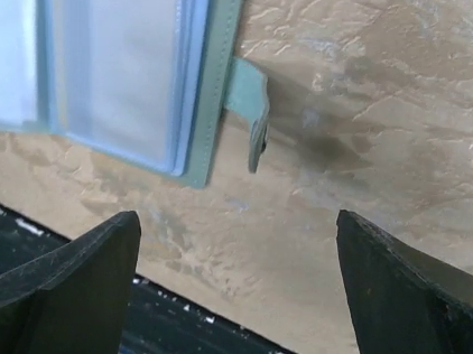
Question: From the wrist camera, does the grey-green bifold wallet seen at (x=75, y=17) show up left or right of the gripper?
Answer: left

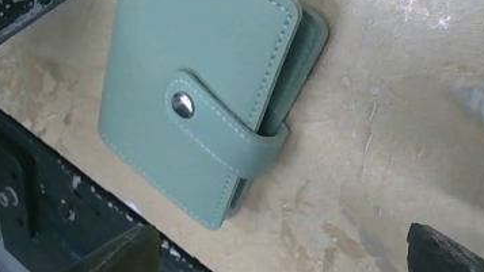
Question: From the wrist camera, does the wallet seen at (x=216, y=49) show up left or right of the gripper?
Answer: left

